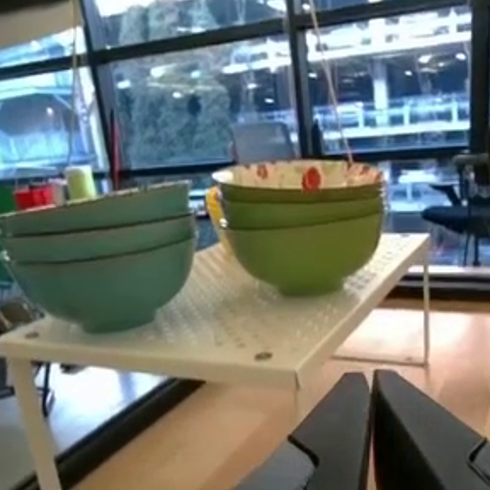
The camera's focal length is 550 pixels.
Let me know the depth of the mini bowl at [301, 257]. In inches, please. 14.2 in
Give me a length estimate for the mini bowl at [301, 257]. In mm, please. 91 mm
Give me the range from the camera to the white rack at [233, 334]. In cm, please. 33.3 cm
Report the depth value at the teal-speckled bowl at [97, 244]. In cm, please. 30.2 cm
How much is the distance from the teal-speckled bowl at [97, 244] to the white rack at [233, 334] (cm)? 9.2 cm
